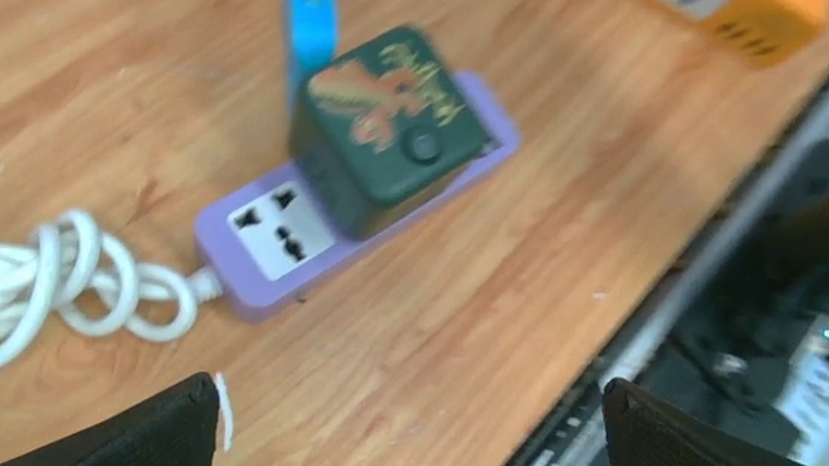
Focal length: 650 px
(1) Gripper yanks the strip at column 266, row 245 sideways, camera view: which way does it go, left or right?
Solution: right
(2) Would the left-right distance between the strip at column 266, row 245 and the plug at column 393, row 126 start shrinking if the strip at column 266, row 245 rolled toward the left of the picture?
Solution: no
